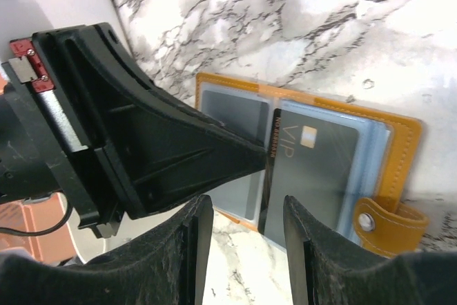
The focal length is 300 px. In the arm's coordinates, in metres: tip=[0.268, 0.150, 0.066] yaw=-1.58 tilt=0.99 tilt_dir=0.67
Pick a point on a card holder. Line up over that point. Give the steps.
Card holder: at (392, 234)
Where the gripper would land: (297, 186)
Offset right in the picture ≈ 0.058 m
Offset up in the picture ≈ -0.011 m
Picture right, in the arm's axes = (cos(yaw), sin(yaw)) = (cos(-1.58), sin(-1.58)) = (-0.009, -1.000)
Picture up, in the arm's axes = (-sin(yaw), cos(yaw)) = (1.000, -0.009)
Move = offset right × picture right + offset up × picture up = 0.058 × (-0.009, -1.000) + (-0.011) × (1.000, -0.009) = (-0.012, -0.058) m
Target = tip + move = (0.268, 0.150) + (-0.012, -0.058) = (0.256, 0.092) m
Distance to move = √((-0.012)² + (-0.058)²) = 0.059 m
Lined up before moving (within 0.02 m)? 0.059 ≥ 0.02, so no
